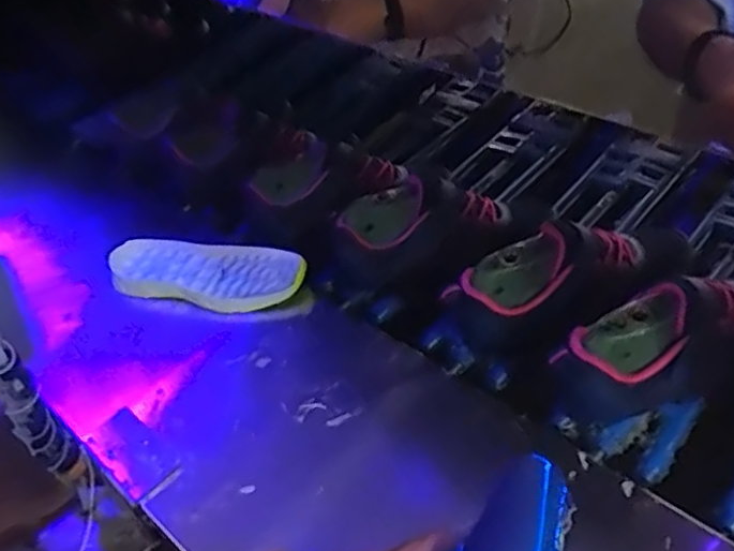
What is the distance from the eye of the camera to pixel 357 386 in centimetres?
58.5

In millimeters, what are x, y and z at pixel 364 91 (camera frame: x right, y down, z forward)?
(-3, -274, 1006)

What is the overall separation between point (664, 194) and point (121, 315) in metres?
0.59

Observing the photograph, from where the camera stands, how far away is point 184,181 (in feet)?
2.77

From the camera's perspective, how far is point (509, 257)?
0.57 metres

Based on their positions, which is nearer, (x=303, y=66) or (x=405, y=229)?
(x=405, y=229)

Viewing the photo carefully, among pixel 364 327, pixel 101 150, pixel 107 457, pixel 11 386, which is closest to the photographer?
pixel 11 386

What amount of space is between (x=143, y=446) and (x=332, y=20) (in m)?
0.73

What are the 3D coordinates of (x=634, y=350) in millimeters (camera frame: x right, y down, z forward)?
(201, 56, 507)

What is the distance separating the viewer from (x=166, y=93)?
0.88 meters

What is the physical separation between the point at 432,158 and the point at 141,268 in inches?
16.11

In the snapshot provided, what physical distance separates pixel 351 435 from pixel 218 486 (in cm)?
11.1

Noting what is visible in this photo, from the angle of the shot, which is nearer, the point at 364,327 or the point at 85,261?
the point at 364,327

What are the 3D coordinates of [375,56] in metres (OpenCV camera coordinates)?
(0.013, -0.329, 1.013)

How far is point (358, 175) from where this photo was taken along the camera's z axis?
719 mm

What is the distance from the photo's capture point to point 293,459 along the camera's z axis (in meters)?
0.54

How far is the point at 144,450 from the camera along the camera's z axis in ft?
1.81

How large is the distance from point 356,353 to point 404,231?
137mm

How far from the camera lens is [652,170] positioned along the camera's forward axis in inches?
29.93

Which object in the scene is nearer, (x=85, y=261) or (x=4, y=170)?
(x=85, y=261)

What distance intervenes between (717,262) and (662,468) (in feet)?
0.78

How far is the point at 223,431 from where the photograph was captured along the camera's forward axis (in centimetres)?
56.1

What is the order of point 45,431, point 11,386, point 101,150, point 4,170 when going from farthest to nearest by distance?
1. point 4,170
2. point 101,150
3. point 45,431
4. point 11,386
